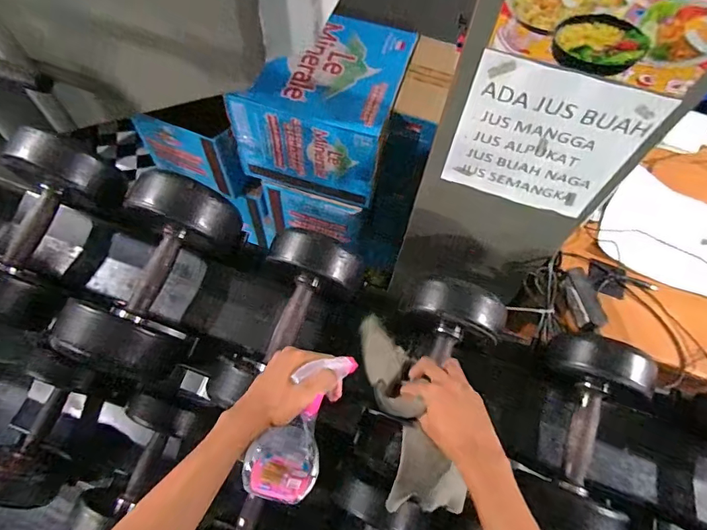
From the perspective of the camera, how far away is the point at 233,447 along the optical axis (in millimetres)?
444

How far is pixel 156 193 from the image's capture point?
0.602 m

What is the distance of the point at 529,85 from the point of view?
1.616 ft

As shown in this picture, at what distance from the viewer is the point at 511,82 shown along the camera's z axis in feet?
1.632

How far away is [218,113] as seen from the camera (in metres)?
1.051

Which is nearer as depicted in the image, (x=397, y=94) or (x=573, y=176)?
(x=573, y=176)

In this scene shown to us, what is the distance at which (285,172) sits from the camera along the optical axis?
3.507 feet

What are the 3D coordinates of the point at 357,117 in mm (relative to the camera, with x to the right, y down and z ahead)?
(9, -312, 924)

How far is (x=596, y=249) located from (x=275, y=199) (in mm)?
780

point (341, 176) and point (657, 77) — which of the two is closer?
point (657, 77)

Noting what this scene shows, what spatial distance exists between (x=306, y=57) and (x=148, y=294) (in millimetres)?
657

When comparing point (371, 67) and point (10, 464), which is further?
point (371, 67)

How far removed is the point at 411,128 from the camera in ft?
3.165

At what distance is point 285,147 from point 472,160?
0.517 meters

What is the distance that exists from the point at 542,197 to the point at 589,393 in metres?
0.277

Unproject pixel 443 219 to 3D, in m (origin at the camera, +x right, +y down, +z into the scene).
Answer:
(0.161, -0.083, 0.789)

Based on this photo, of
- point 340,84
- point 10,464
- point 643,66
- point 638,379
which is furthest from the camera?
point 340,84

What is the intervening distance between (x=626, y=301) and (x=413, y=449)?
1.715ft

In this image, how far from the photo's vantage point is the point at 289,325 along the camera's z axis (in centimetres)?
61.1

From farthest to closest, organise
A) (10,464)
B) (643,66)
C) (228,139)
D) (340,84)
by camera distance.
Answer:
(228,139), (340,84), (10,464), (643,66)

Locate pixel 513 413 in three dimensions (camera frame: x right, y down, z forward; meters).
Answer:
(0.229, 0.213, 0.627)

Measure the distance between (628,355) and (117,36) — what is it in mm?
1170

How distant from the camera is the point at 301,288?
0.617 metres
